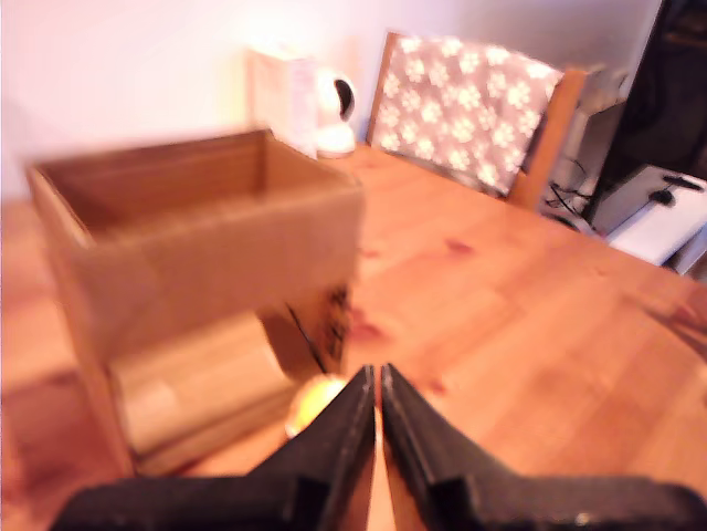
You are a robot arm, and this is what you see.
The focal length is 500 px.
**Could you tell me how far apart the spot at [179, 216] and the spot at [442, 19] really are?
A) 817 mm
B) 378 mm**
A

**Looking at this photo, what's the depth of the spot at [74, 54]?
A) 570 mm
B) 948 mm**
A

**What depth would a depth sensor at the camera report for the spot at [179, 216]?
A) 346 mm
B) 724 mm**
A

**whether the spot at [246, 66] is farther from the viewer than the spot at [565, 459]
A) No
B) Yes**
B

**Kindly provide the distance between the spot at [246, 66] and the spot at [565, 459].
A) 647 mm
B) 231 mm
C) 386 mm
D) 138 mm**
A

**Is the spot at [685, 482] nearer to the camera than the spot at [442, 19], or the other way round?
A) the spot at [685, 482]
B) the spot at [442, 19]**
A

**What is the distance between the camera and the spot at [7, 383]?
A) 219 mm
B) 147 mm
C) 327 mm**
C

